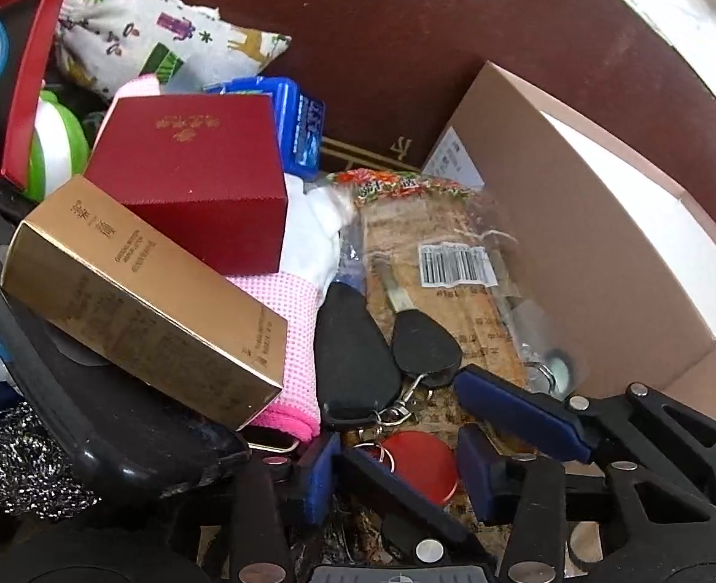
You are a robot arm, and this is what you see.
Q: Guess how far the gold box located at (145,294) is from the lens. Roughly is fine.
A: About 10 centimeters
Q: Guess how far the red round tag located at (422,467) is from the lens. Roughly is fine.
A: About 15 centimeters
Q: Guess how far the wrapped snack bag located at (440,257) is from the lens. Roughly is fine.
A: About 21 centimeters
Q: Guess how far the black tray located at (72,393) is from the lens. Roughly is fine.
A: About 7 centimeters
Q: Guess how far the blue packet located at (305,122) is from the lens. Roughly is fine.
A: About 24 centimeters
Q: Guess how far the open pink cardboard box located at (655,257) is from the lens. Roughly is fine.
A: About 15 centimeters
Q: Please report the distance between the lens and the spot at (286,440). Roughly is fine.
A: About 14 centimeters
